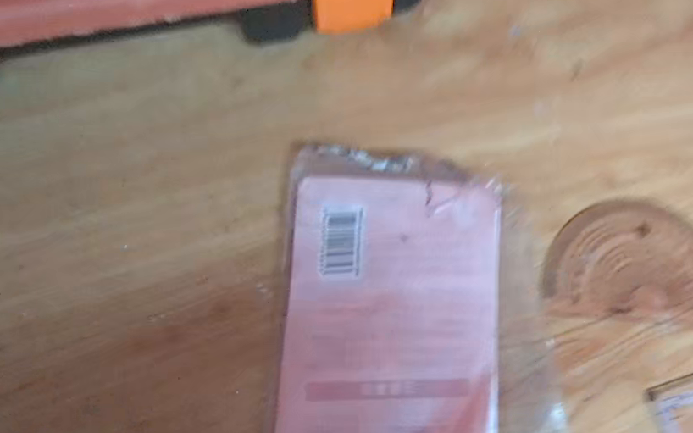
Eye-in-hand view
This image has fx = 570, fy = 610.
Comparing how far pixel (671, 168) and pixel (672, 13) are from the camera, the nearer is pixel (671, 168).
Comparing how far the protractor at (638, 265) and pixel (612, 66) are from the camera, the nearer is the protractor at (638, 265).
Given pixel (391, 424) and pixel (175, 8), the farther one from the lens is pixel (175, 8).
